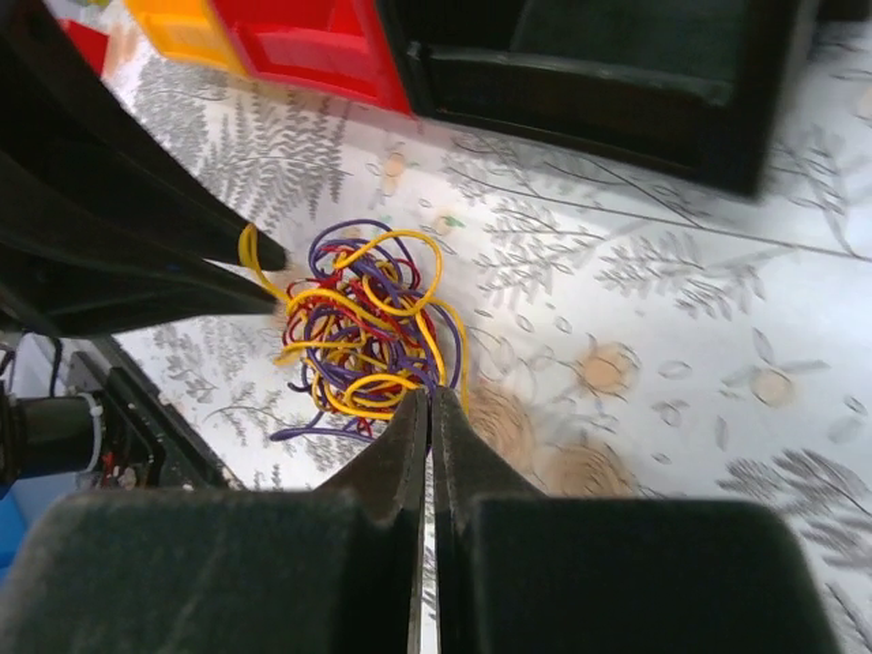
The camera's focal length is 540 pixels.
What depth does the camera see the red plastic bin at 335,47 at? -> 20.1 centimetres
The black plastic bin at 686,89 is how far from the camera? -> 11.9 centimetres
